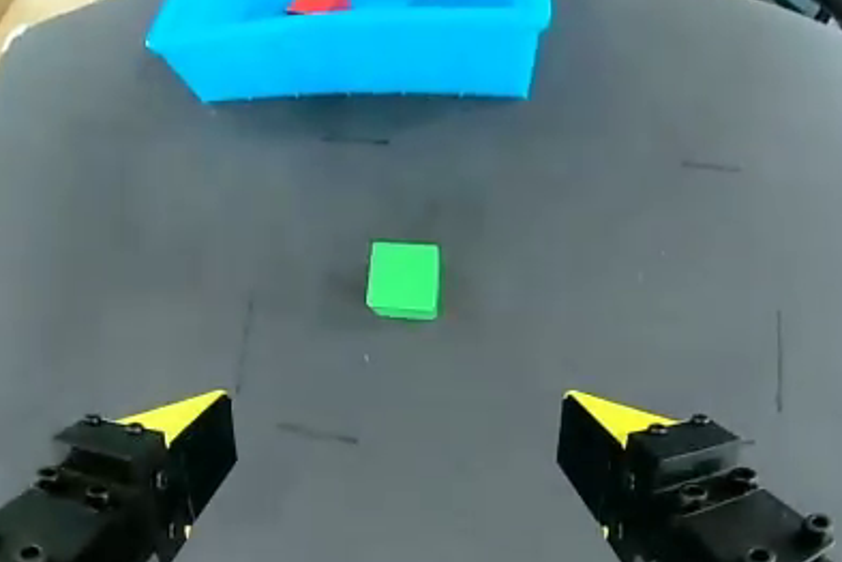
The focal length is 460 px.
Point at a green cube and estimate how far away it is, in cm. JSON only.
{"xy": [406, 271], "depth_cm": 19.4}
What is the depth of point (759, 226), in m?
0.209
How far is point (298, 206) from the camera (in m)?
0.241
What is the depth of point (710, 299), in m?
0.201
